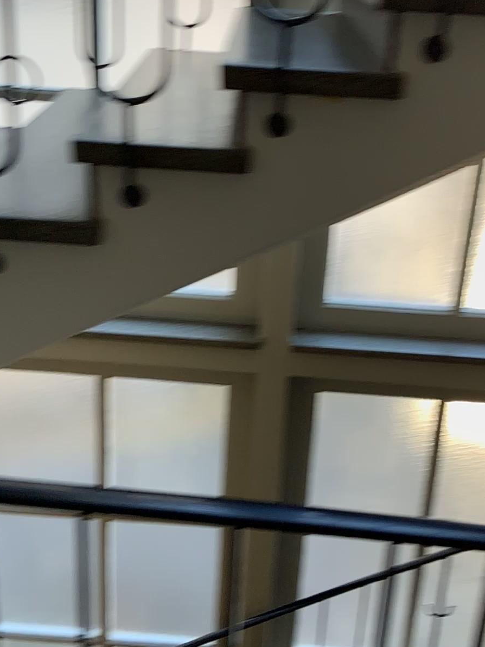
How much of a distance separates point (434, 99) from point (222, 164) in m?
0.44

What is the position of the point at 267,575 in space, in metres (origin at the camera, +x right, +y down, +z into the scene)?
(0.14, 1.35, 4.69)

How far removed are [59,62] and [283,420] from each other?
74.7 inches

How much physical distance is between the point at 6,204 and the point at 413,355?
245 centimetres

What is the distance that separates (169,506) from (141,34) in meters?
2.78

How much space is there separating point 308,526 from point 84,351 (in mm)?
2997

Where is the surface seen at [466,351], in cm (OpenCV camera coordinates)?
(102, 13, 390)

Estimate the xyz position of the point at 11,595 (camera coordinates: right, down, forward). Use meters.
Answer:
(-1.26, 1.48, 4.81)

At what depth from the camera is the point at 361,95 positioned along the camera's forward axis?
169 centimetres

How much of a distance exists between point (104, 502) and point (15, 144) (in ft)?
4.11

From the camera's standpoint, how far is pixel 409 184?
177 centimetres

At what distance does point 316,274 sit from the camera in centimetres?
385

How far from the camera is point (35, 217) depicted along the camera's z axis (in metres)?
1.80

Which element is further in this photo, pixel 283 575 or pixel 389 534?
pixel 283 575

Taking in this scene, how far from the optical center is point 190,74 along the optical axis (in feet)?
7.09

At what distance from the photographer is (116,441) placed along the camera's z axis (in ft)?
14.9

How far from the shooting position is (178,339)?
13.1 ft

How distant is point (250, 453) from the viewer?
4262 millimetres

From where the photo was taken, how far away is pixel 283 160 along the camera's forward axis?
1.74 meters
